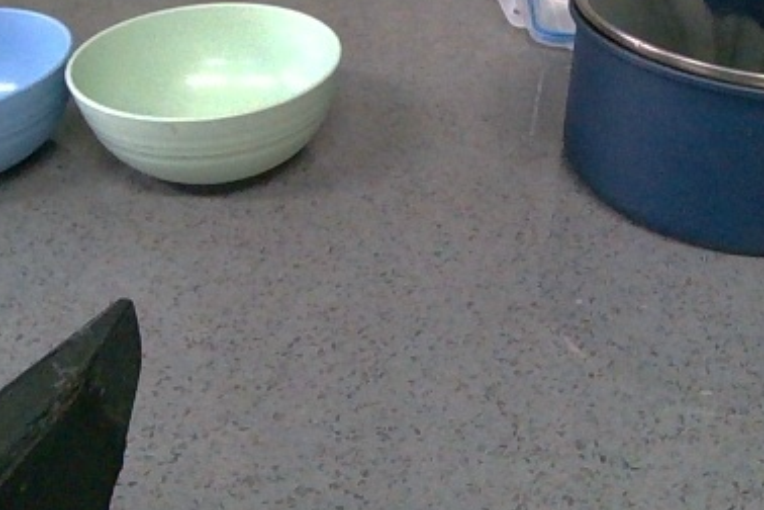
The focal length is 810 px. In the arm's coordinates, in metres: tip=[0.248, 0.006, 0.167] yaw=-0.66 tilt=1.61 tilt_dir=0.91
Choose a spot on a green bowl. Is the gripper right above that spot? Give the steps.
Green bowl: at (205, 90)
Spot straight below the gripper: below the image
Error right in the image ≈ -0.118 m
Error up in the image ≈ 0.339 m
Image right, in the arm's axes = (cos(yaw), sin(yaw)) = (cos(-0.66), sin(-0.66)) = (0.790, -0.613)
Image up, in the arm's axes = (-sin(yaw), cos(yaw)) = (0.613, 0.790)
Move = error right × image right + error up × image up = -0.118 × (0.790, -0.613) + 0.339 × (0.613, 0.790) = (0.115, 0.340) m
New position = tip + move = (0.248, 0.006) + (0.115, 0.340) = (0.363, 0.346) m
Length of the move = √(0.115² + 0.340²) = 0.359 m
Lined up (within 0.02 m)? 0.359 ≥ 0.02, so no
